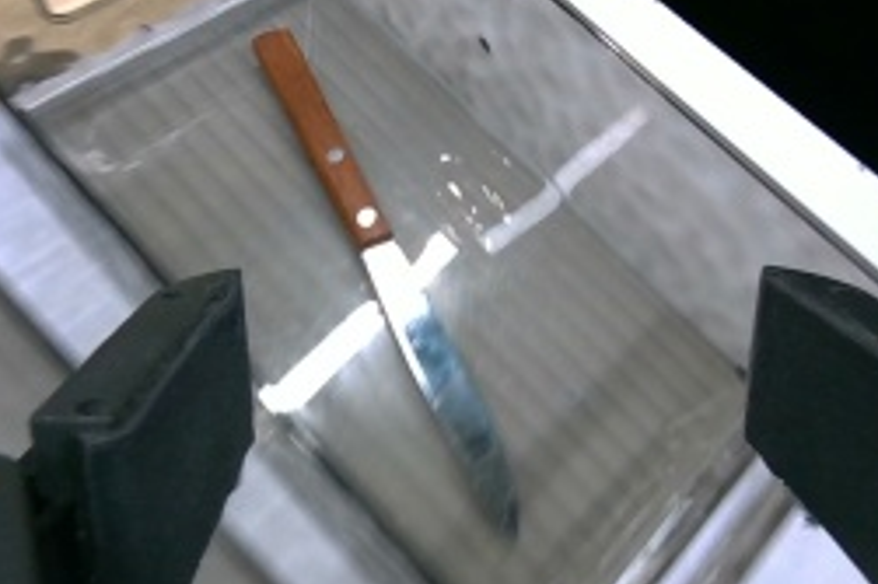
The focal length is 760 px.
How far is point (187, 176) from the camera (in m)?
0.274
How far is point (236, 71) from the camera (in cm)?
29.8
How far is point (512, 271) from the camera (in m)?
0.280
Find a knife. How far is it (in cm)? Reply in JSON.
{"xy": [459, 410], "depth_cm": 25.1}
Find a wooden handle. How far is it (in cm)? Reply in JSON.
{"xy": [285, 61], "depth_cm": 29.4}
